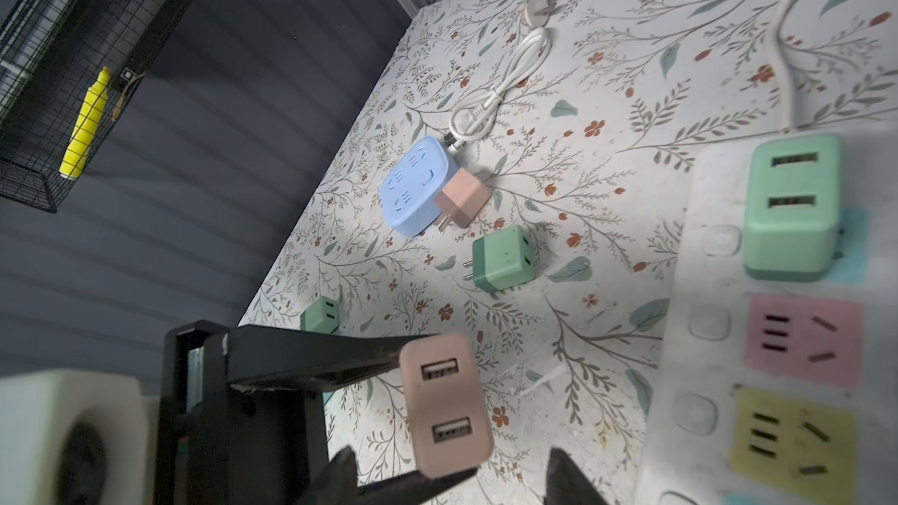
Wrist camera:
If the green plug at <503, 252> tows the teal socket block at <795, 180> behind it, which way is the pair heading in the image, left or right?
left

From the camera's view, which side of the gripper, left or right, is opposite the side the green plug is on?
left

Seen from the camera, to align the gripper with the white power strip, should I move the gripper right or left?
right

